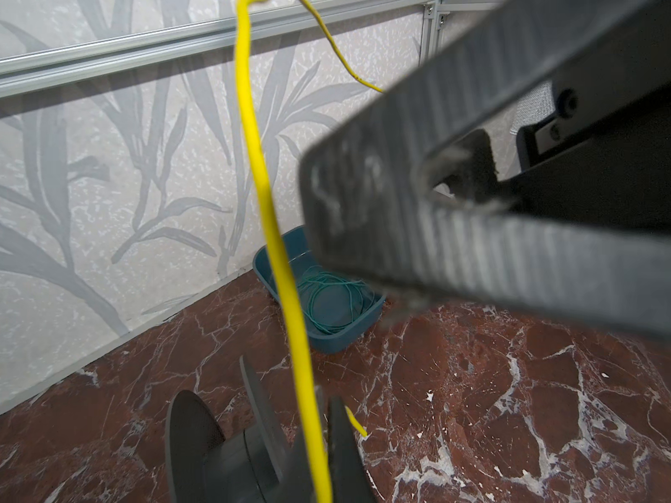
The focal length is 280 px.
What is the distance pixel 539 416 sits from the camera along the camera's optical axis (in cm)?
37.5

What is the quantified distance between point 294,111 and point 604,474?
66.3 centimetres

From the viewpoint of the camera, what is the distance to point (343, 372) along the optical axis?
17.07 inches

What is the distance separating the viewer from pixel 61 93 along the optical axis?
1.124 feet

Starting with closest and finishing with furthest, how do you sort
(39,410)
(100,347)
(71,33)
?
(71,33)
(39,410)
(100,347)

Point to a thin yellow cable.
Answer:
(264, 196)

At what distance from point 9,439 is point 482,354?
71.2 centimetres

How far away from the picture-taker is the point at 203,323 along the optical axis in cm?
51.6

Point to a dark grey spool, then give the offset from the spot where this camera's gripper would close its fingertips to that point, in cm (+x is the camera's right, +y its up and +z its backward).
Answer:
[206, 443], offset (-12.2, -12.4, -17.7)

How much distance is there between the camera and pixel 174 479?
0.188m

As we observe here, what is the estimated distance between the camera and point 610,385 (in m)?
0.394

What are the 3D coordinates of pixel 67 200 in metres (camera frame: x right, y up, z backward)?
(-0.385, 0.069, -0.394)

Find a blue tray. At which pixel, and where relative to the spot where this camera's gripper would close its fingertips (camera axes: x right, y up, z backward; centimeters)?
(345, 340), offset (1.9, -7.6, -33.8)

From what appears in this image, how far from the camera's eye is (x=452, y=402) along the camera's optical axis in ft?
1.296

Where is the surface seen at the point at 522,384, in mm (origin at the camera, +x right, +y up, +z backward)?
(261, -173, -403)

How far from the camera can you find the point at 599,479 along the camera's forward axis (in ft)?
1.075

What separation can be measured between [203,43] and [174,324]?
43.5cm

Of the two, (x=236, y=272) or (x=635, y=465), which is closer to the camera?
(x=635, y=465)

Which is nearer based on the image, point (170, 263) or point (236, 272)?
point (170, 263)

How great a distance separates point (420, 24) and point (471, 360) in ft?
2.169
